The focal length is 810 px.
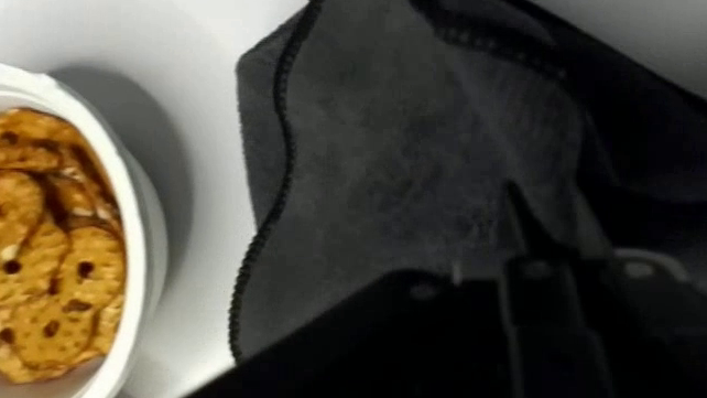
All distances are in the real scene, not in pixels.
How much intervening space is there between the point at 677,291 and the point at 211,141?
0.265 meters

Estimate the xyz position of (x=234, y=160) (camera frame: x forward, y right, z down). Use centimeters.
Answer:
(35.6, -5.2, -1.7)

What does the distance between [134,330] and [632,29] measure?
0.214m

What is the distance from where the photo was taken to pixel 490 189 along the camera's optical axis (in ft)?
0.549

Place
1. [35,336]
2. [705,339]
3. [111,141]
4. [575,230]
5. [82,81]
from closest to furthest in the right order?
[705,339]
[575,230]
[111,141]
[35,336]
[82,81]

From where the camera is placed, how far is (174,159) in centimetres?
36.6

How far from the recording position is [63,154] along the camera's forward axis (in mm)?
355

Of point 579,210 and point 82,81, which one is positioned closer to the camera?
point 579,210

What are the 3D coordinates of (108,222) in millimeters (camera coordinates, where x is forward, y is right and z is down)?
(362, -107, 10)

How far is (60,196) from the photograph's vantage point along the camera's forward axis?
1.213 ft

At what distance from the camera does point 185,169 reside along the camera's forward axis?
364 millimetres

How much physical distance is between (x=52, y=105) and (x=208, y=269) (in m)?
0.096

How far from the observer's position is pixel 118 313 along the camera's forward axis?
13.64 inches

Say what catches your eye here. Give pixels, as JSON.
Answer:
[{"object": "white bowl", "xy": [151, 247]}]

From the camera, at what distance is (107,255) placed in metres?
0.350

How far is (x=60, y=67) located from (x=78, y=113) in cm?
9.0

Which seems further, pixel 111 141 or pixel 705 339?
pixel 111 141

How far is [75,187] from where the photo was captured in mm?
370
